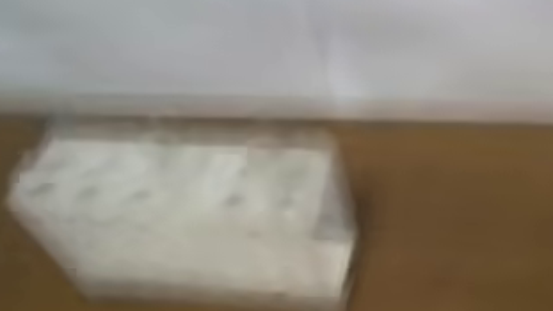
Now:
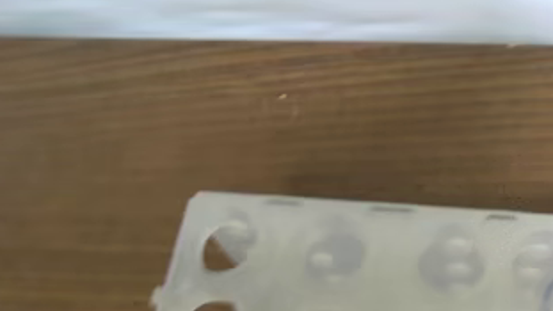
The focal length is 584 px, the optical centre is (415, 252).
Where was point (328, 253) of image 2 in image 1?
[109, 155]
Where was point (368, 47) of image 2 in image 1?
[220, 104]
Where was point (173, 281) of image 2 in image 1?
[35, 166]
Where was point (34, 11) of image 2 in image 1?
[26, 80]
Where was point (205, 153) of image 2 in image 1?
hidden
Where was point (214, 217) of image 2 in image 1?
[63, 141]
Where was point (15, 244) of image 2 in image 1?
out of view
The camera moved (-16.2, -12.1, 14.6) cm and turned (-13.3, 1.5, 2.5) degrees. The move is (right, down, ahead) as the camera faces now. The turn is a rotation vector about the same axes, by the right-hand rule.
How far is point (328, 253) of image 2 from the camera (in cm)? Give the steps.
Match in image 1: (109, 155)
Lens distortion: small
Corrected for the turn = (109, 155) rotated by (13.3, -1.5, -2.5) degrees = (60, 20)
Disparity in x = 60 - 328 = -268 px
Pixels from centre = 60 - 415 = -355 px
Depth = (focal length × move right - pixels from centre × move ahead) / disparity = (584 × (-16.2) - (-355) × 14.6) / (-268) = (-9460.8 - (-5183)) / (-268) = -4277.8 / (-268) = 16.0 cm
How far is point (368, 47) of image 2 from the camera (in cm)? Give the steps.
Match in image 1: (220, 104)
Lens distortion: small
Corrected for the turn = (220, 104) rotated by (13.3, -1.5, -2.5) degrees = (174, -44)
Disparity in x = 174 - 368 = -194 px
Pixels from centre = 174 - 415 = -241 px
Depth = (focal length × move right - pixels from centre × move ahead) / disparity = (584 × (-16.2) - (-241) × 14.6) / (-194) = (-9460.8 - (-3518.6)) / (-194) = -5942.2 / (-194) = 30.6 cm
